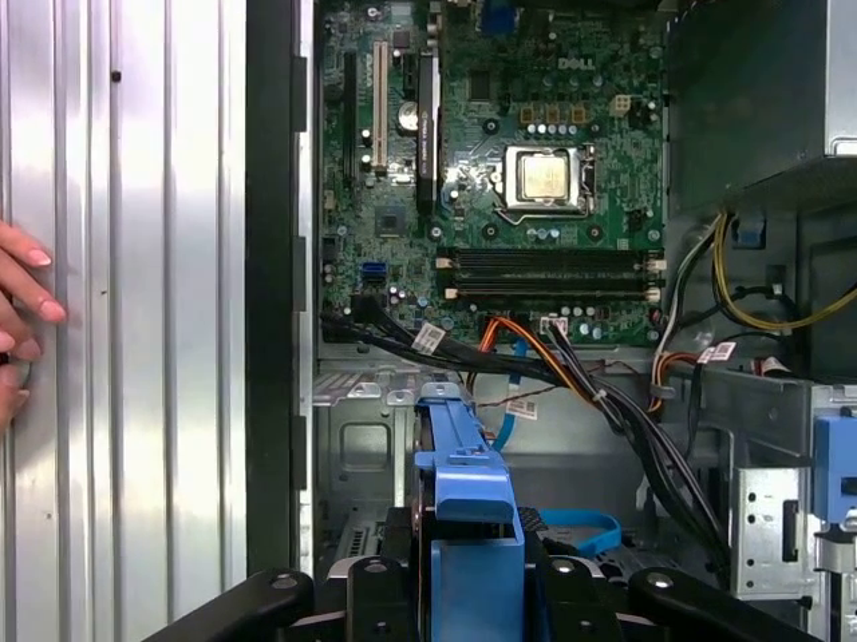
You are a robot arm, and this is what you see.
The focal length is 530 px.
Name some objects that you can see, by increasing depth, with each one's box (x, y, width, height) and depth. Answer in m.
1. black cable bundle: [550, 328, 180, 256], 0.300 m
2. black cable bundle: [321, 297, 241, 88], 0.333 m
3. yellow cable: [714, 217, 143, 115], 0.362 m
4. silver CPU processor: [502, 146, 93, 76], 0.379 m
5. green motherboard: [320, 0, 344, 345], 0.381 m

